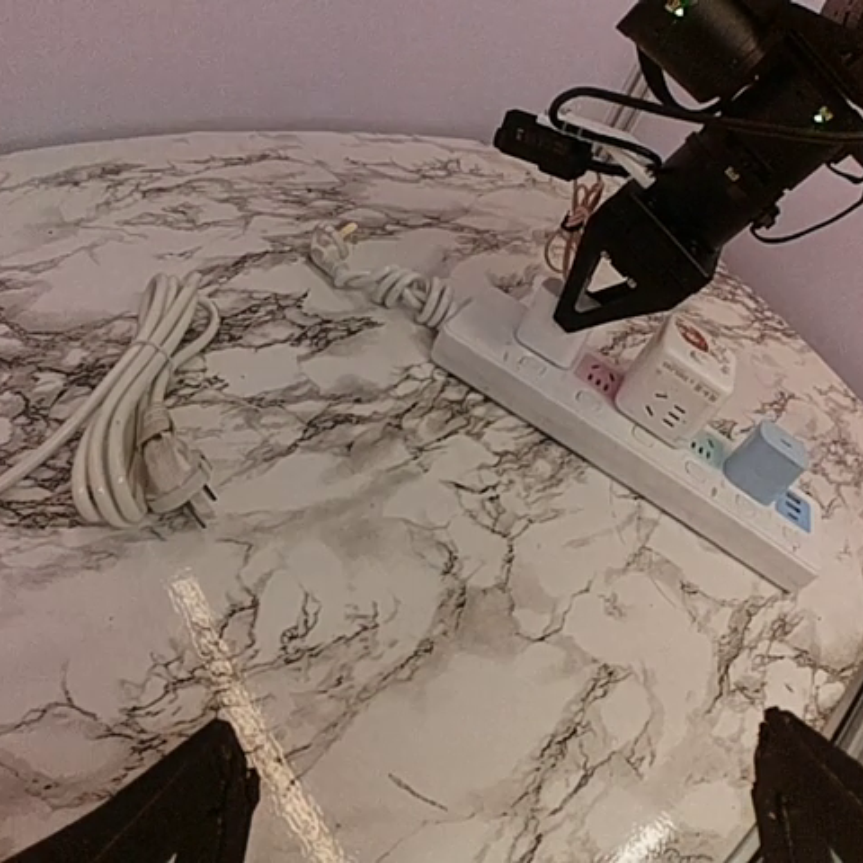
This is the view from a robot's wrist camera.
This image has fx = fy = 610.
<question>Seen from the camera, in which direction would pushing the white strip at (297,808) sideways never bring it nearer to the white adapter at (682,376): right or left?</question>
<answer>Left.</answer>
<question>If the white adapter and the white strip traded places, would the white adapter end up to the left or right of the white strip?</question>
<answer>Left.</answer>
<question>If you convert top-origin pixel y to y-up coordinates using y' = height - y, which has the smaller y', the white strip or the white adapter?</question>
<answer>The white strip.</answer>
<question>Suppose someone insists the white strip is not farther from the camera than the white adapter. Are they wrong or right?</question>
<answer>Right.</answer>
